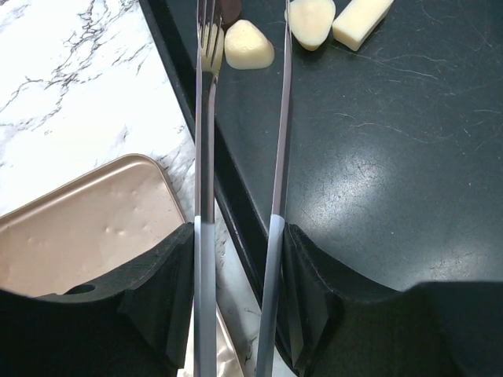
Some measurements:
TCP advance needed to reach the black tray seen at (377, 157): 5.6 centimetres
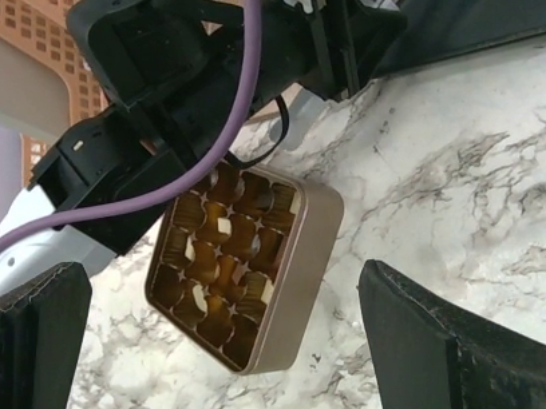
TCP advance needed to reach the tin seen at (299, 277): 17.0 centimetres
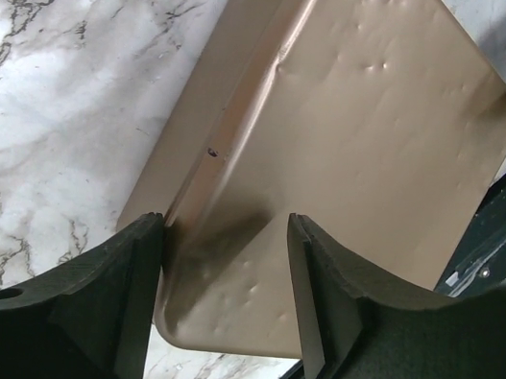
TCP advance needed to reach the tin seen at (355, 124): 3.8 centimetres
